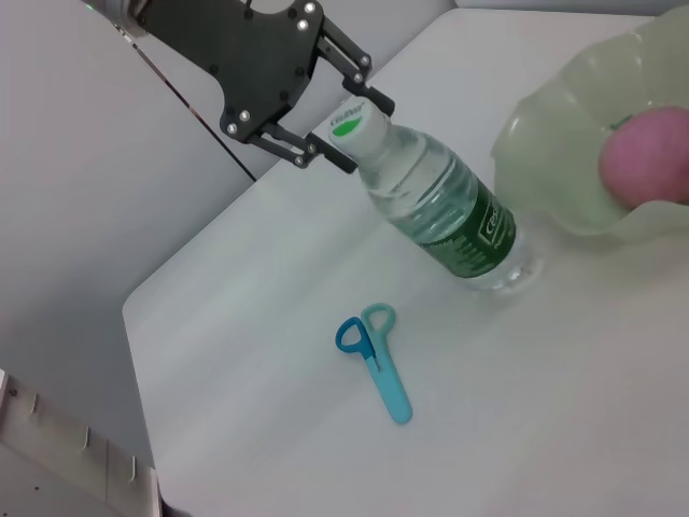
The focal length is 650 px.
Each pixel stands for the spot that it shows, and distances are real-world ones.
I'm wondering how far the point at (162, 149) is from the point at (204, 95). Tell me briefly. Roughly 3.3 inches.
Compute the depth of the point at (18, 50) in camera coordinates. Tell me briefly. Estimated at 28.0 inches.
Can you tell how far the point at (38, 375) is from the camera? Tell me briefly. Its depth is about 33.4 inches.
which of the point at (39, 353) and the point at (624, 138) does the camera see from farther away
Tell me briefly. The point at (39, 353) lies farther out.
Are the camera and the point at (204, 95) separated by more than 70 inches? No
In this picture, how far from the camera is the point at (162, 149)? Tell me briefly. Close to 32.0 inches.
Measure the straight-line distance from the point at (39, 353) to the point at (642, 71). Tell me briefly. The distance is about 29.5 inches.
